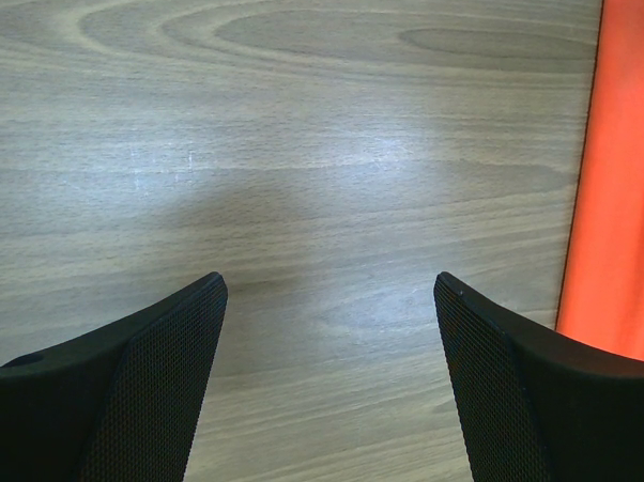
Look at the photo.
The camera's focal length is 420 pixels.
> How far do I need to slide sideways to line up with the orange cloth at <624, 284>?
19.7 cm to the right
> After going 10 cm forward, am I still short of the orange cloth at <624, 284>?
No
